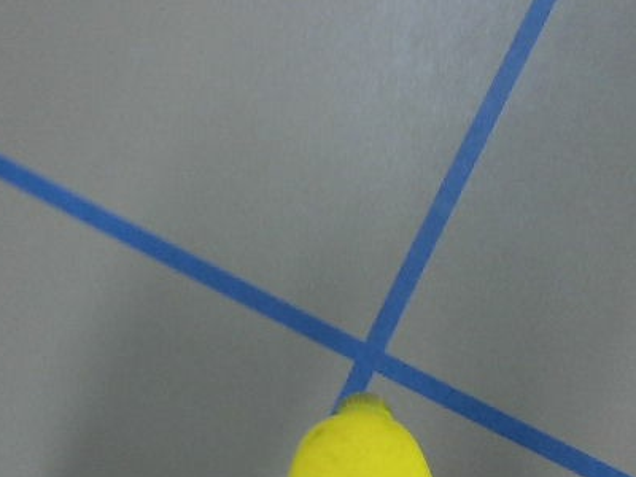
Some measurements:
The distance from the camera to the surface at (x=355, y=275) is 35.5 cm.
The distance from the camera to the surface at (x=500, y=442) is 34.0 cm.
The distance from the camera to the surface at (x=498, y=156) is 36.8 cm.
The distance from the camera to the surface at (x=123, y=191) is 36.2 cm.
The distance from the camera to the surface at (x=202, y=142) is 36.8 cm.
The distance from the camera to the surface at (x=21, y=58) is 37.5 cm.
